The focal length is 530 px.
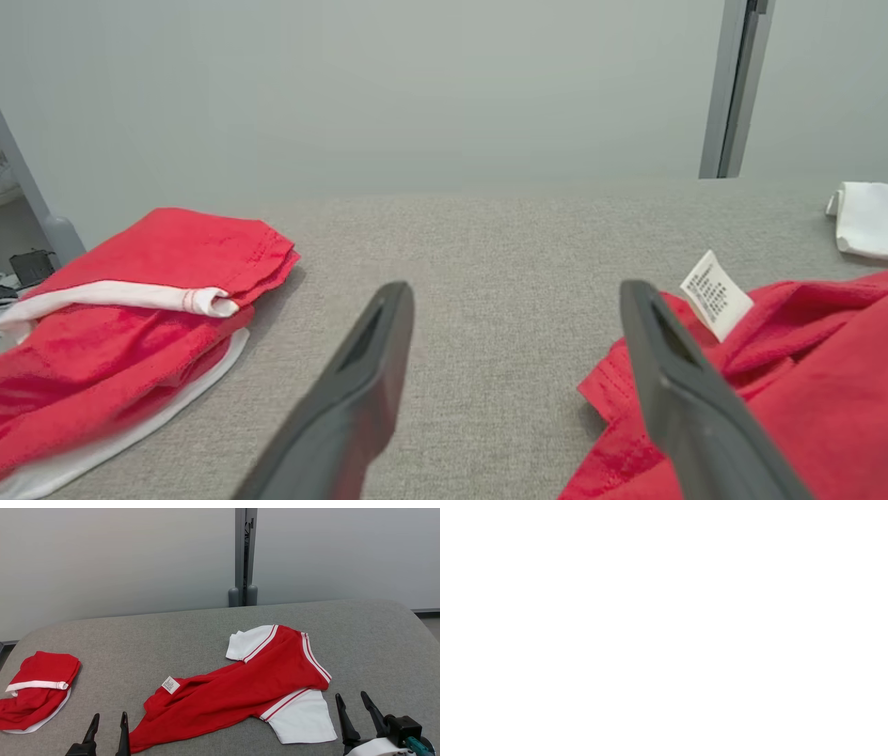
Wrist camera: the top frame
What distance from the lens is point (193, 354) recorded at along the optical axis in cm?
26.4

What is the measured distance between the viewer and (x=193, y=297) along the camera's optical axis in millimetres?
276

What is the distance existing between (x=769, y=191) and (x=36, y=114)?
2.800 feet

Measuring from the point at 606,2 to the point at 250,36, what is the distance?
42.3 cm

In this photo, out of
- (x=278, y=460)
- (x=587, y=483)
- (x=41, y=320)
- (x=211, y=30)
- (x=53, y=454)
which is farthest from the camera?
(x=211, y=30)

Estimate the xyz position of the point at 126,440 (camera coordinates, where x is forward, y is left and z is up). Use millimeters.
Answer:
(254, 138, -83)

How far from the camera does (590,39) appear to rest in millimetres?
615

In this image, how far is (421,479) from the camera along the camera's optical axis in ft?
0.713

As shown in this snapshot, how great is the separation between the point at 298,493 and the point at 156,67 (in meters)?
0.739

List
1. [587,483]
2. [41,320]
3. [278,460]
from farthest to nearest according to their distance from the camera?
[41,320]
[587,483]
[278,460]

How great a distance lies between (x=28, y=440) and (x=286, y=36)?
1.731ft

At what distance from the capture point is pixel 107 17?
0.648 m

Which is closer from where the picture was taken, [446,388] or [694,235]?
[446,388]

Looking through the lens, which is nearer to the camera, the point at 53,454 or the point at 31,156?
the point at 53,454

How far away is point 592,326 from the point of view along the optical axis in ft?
0.893

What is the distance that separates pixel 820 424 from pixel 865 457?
19 millimetres

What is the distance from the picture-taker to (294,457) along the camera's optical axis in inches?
2.80

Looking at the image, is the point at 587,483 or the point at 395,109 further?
the point at 395,109

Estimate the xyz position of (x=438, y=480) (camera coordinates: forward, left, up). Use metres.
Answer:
(0.215, 0.002, -0.091)

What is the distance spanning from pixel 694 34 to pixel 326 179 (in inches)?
20.31

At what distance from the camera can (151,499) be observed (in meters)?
0.231

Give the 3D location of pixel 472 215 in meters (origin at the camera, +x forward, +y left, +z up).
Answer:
(0.405, -0.022, 0.026)

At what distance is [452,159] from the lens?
713 mm
